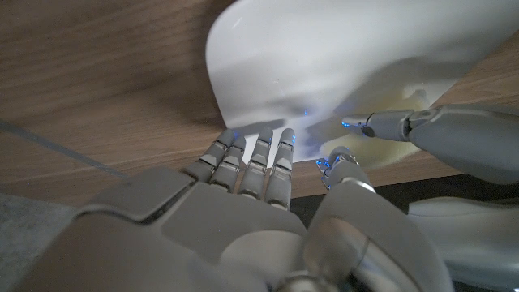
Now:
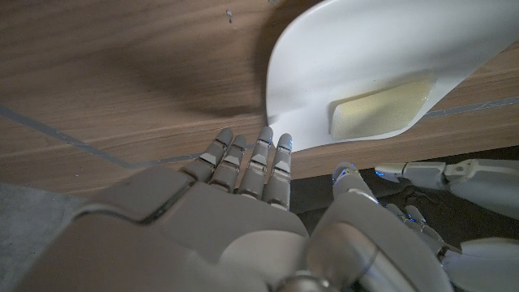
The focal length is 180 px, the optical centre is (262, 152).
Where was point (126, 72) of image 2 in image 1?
[143, 108]
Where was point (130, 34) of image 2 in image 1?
[147, 78]
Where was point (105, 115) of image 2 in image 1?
[125, 142]
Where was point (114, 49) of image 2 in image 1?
[134, 90]
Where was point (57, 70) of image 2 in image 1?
[87, 108]
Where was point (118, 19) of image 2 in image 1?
[137, 68]
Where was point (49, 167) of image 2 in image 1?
[75, 186]
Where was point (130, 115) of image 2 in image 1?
[146, 142]
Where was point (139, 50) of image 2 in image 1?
[154, 90]
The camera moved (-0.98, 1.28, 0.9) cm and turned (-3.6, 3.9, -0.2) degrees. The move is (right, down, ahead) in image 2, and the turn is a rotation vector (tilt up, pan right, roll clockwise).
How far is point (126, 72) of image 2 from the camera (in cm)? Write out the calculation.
Match in image 1: (143, 108)
Lens distortion: small, but non-square pixels can throw off triangulation
Estimated depth ≈ 15.8 cm
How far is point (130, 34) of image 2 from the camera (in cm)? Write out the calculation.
Match in image 1: (147, 78)
Lens distortion: small, but non-square pixels can throw off triangulation
Estimated depth ≈ 13.1 cm
